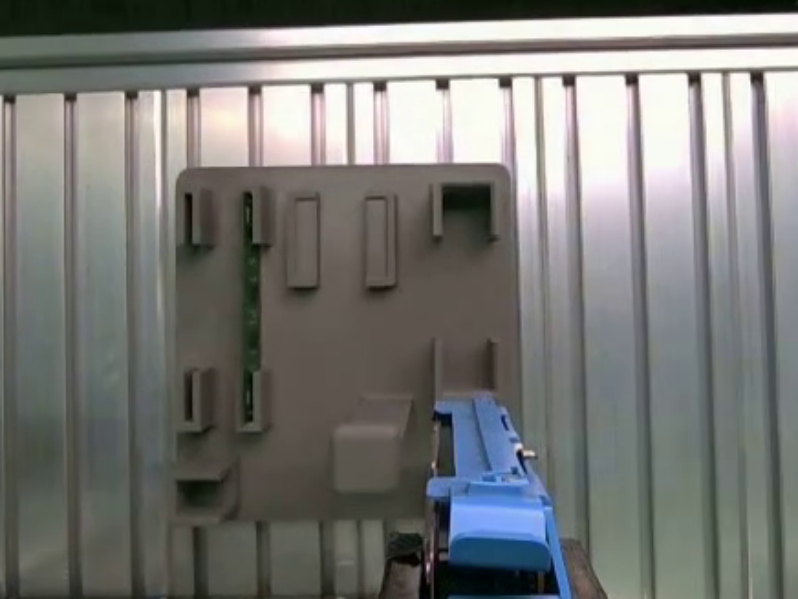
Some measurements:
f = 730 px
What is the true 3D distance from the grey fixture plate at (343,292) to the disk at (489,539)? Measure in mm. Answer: 331 mm
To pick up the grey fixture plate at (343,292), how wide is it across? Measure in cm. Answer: 20.9 cm
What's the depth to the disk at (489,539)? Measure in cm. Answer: 12.0 cm
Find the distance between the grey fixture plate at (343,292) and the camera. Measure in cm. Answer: 44.2 cm
